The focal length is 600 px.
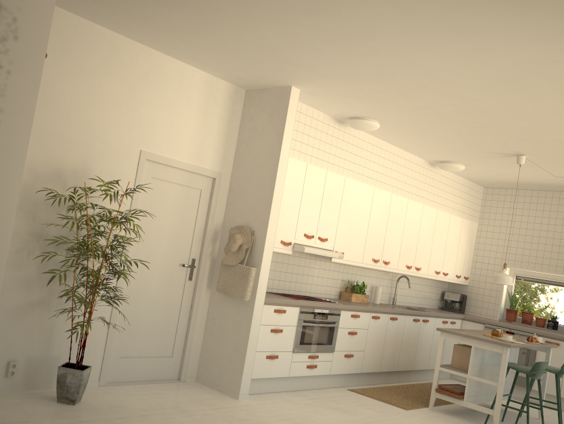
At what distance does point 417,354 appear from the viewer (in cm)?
784

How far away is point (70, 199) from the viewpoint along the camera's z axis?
4.30 metres

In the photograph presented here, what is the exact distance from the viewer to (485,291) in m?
9.15

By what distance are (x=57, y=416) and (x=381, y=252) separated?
4453mm

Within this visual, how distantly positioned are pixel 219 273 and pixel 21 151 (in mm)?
3252

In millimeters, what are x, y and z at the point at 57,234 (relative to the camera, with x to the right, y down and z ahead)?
(-1746, 174, 4612)

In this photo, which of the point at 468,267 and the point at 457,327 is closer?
the point at 457,327

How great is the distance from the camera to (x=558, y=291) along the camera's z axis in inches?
340

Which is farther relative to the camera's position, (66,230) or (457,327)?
(457,327)

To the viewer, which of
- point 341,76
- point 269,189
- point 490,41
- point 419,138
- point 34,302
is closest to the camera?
point 490,41

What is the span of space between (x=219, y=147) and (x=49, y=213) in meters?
1.82

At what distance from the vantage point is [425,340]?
7973mm

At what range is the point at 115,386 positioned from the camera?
5079 mm

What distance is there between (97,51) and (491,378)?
5.22m

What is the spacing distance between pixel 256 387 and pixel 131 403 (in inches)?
55.3

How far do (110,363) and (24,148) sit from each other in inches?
116

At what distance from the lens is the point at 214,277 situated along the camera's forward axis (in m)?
5.84

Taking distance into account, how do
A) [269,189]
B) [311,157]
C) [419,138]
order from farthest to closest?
[419,138]
[311,157]
[269,189]

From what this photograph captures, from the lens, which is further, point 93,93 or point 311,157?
point 311,157

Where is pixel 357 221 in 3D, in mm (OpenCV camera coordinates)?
(877, 111, 6999)

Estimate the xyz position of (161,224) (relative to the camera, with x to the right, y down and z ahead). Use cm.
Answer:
(-109, 12, 538)

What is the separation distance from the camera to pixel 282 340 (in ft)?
19.1

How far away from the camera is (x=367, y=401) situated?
20.6 ft
